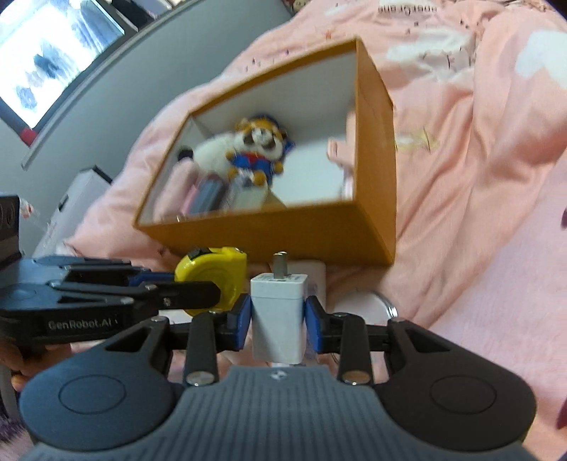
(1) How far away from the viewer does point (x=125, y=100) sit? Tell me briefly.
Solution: About 1111 mm.
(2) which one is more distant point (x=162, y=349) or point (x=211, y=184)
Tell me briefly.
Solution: Point (x=211, y=184).
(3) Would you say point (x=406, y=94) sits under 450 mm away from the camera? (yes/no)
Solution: yes
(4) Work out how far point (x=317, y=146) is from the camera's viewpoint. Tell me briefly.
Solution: Roughly 341 mm from the viewpoint.
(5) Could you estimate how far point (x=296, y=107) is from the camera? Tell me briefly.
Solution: 337 mm, roughly.
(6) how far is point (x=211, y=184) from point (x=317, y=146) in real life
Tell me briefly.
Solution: I'd say 150 mm.
